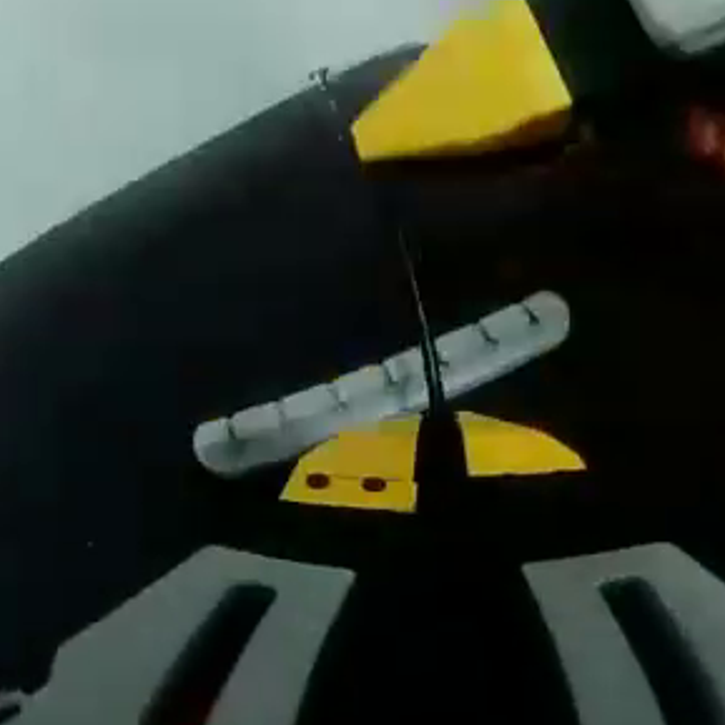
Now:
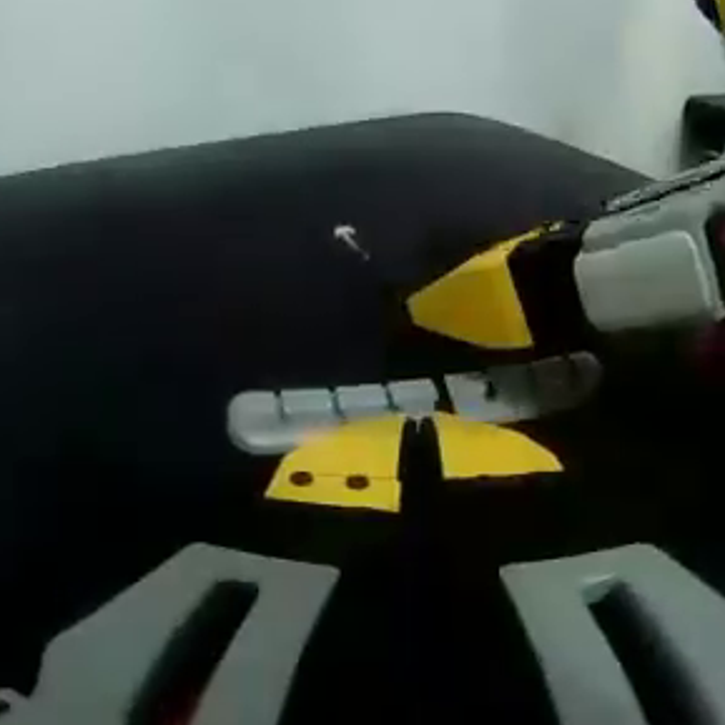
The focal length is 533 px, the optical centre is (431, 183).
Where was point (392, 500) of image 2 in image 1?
on the gripper
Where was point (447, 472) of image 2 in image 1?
on the gripper
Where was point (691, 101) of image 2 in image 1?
out of view
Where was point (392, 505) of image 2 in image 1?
on the gripper
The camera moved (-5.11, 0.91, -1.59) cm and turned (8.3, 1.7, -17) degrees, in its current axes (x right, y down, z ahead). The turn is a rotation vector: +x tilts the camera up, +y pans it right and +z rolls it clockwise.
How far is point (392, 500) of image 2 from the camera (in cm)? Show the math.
In image 1: it moves with the camera, so can't triangulate
Depth by eye ≈ 7.2 cm
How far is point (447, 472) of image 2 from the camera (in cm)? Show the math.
In image 1: it moves with the camera, so can't triangulate
Depth by eye ≈ 8.1 cm
